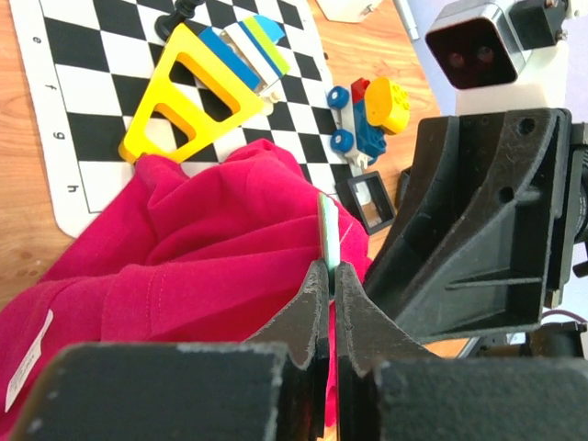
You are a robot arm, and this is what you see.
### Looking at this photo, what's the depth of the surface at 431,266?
15.9 cm from the camera.

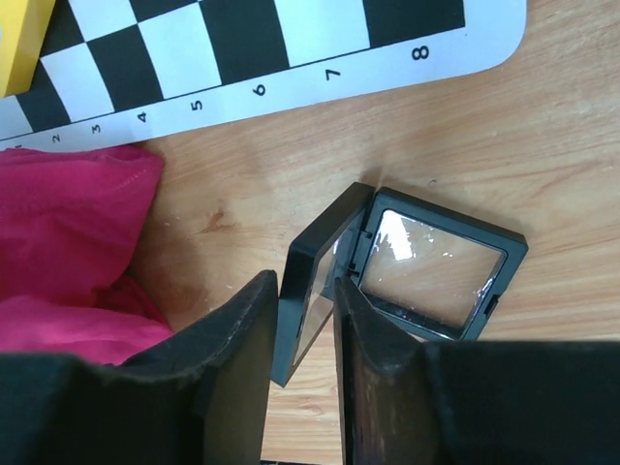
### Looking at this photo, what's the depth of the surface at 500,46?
14.9 cm from the camera.

